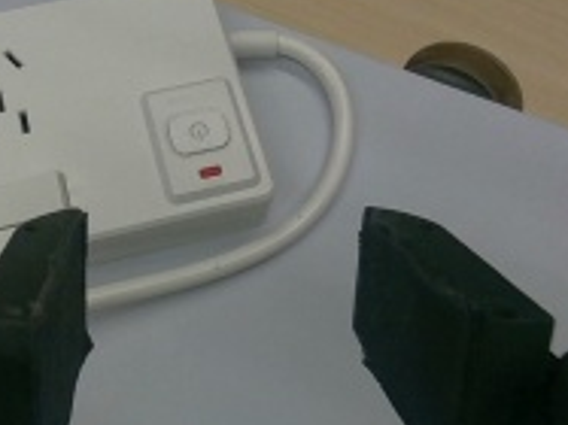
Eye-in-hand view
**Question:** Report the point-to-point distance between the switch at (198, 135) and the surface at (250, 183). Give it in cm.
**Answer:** 2.2cm

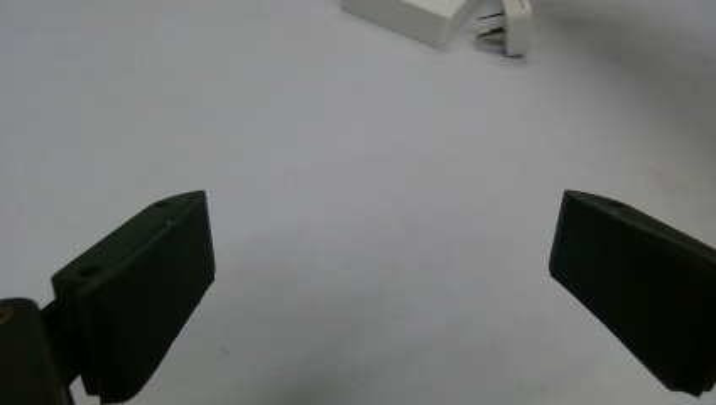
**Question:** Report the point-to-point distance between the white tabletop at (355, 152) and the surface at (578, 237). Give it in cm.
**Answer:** 12.6cm

